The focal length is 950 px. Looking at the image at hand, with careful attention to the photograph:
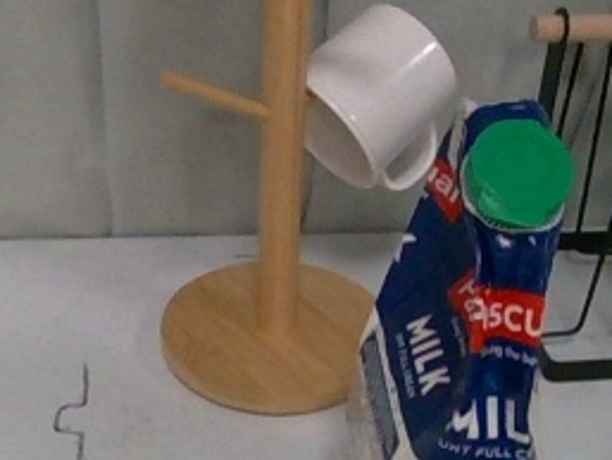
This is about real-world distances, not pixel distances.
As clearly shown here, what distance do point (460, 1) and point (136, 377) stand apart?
0.27 meters

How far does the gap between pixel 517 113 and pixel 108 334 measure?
312 mm

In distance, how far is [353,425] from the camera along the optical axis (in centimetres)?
37.1

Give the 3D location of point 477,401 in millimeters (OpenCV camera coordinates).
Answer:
(50, 51, 286)

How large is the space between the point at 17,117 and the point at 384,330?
0.932 ft

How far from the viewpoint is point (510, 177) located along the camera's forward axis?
0.27 m

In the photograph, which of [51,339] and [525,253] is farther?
[51,339]

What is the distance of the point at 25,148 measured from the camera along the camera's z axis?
1.809 feet

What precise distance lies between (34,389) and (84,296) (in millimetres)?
86

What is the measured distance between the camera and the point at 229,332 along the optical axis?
51.1 centimetres

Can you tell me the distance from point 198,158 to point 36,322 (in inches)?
5.34

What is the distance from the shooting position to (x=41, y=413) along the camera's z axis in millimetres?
468

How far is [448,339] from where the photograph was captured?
1.094 feet

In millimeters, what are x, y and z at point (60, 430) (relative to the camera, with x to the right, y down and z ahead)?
(-121, 98, 459)

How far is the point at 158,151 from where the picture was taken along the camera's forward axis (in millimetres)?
560

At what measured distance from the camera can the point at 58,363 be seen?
0.50 meters

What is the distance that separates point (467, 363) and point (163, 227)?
0.35 metres

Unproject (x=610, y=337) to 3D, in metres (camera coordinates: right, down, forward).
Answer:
(0.168, 0.060, 0.544)

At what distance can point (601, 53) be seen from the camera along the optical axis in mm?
538
